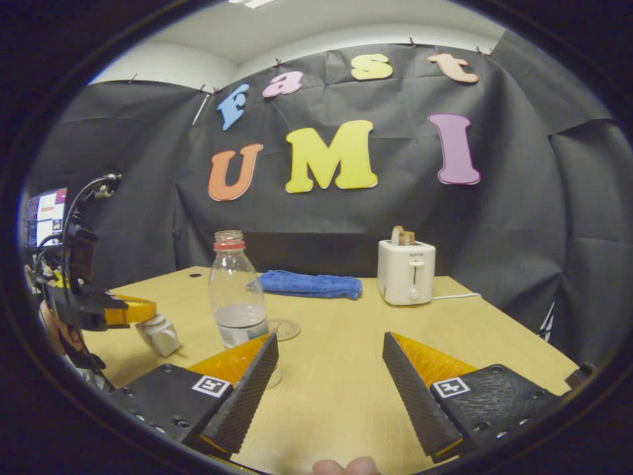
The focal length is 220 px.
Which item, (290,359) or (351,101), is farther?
(351,101)

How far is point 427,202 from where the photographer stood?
61.5cm

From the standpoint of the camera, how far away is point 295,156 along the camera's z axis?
2.622ft

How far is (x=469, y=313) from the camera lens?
1.207 ft

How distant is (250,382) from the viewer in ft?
0.258

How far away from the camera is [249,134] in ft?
3.003

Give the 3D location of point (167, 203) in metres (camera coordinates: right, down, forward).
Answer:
(-0.865, -0.226, 0.986)

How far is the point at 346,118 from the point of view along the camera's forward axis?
72.5 centimetres

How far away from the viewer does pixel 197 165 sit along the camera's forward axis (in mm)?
1012

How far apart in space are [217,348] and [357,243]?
22.10 inches

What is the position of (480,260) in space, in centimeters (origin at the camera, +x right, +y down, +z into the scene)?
(55.7, 8.8, 55.9)

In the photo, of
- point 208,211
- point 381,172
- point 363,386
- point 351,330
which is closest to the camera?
point 363,386

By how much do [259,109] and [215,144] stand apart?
0.325 m

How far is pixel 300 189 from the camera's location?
0.786m

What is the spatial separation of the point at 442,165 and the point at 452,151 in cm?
8.0

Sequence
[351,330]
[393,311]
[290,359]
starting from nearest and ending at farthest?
1. [290,359]
2. [351,330]
3. [393,311]

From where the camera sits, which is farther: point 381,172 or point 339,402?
point 381,172

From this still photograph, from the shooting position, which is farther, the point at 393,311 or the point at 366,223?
the point at 366,223

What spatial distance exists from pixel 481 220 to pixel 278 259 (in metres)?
0.768

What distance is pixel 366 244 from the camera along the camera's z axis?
702mm

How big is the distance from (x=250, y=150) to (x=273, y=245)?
538mm

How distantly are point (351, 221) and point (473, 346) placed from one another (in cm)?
56.7

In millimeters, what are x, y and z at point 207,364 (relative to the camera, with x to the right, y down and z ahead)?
(-63, 79, 86)
